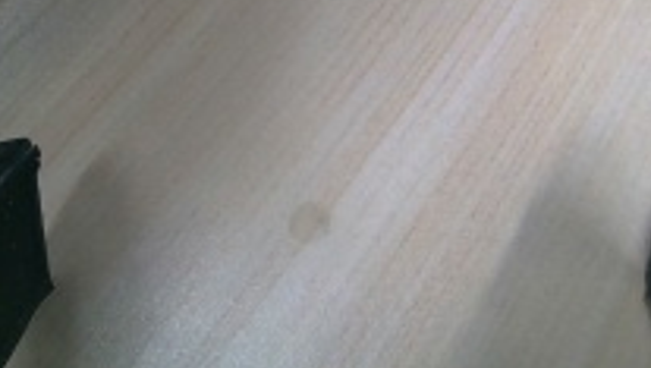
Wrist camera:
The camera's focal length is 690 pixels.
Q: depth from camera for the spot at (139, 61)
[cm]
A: ~11.3 centimeters
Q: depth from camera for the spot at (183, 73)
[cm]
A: ~11.2 centimeters
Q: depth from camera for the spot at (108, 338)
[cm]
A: ~9.5 centimeters
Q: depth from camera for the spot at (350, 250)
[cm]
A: ~10.3 centimeters
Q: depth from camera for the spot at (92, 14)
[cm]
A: ~11.6 centimeters
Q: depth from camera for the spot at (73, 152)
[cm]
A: ~10.6 centimeters
